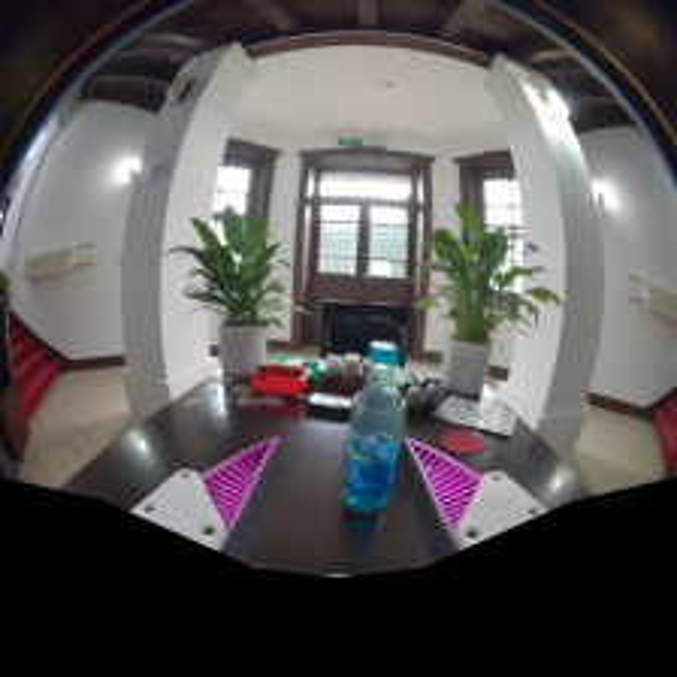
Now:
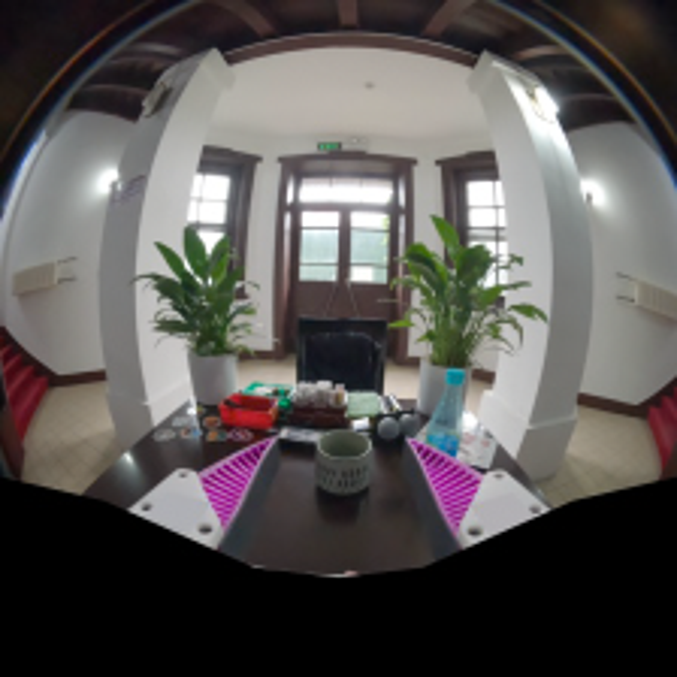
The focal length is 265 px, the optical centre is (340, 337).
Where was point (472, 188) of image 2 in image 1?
[489, 187]
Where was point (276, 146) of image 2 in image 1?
[297, 141]
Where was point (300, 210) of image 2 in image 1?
[320, 203]
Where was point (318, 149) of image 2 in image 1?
[339, 144]
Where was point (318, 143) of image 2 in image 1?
[339, 139]
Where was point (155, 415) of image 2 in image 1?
[173, 393]
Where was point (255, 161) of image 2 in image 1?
[276, 155]
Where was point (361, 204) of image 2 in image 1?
[380, 199]
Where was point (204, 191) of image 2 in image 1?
[225, 183]
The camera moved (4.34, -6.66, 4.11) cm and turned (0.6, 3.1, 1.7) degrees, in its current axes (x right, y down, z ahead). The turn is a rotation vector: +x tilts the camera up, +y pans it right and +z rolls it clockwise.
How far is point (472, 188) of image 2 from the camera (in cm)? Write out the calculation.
Same point in image 1: (489, 187)
Lens distortion: too large to triangulate
Estimated depth ≈ 305.5 cm
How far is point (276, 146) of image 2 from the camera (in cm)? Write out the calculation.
Same point in image 1: (297, 141)
Lens distortion: too large to triangulate
Estimated depth ≈ 310.5 cm
